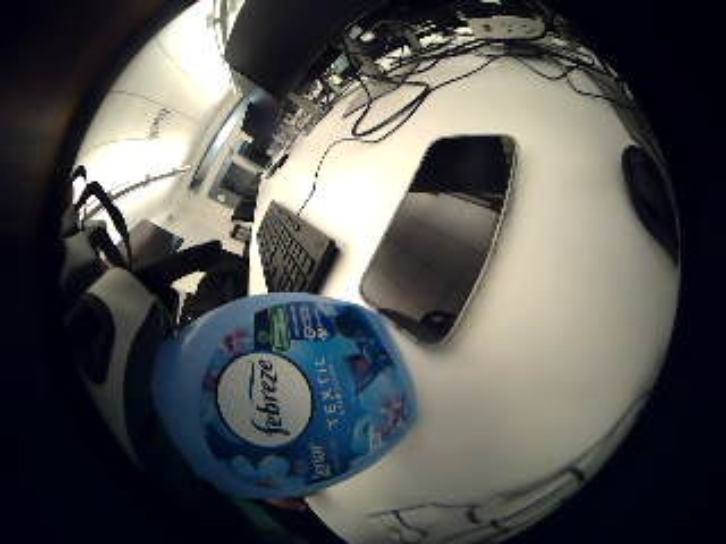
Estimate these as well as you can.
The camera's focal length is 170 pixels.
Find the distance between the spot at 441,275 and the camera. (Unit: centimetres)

8.8 centimetres.

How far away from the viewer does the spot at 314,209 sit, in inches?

8.6 inches.

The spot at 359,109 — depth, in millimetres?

270 millimetres.

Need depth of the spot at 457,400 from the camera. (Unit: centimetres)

6.5 centimetres.

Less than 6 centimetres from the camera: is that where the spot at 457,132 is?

Nope.

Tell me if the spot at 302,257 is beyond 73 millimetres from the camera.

Yep.

